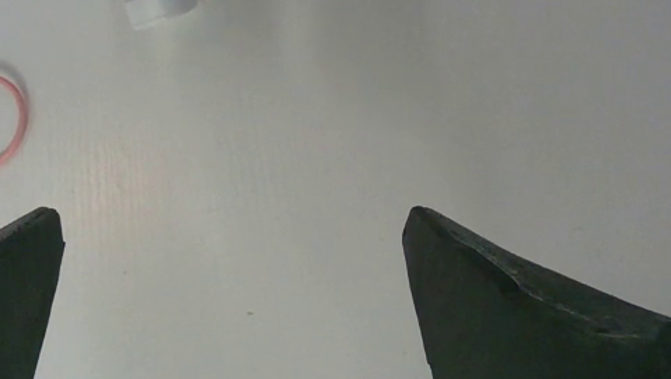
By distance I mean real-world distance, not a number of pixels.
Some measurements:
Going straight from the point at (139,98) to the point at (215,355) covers 127 mm.
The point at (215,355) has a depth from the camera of 257 mm.
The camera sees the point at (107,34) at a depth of 295 mm.
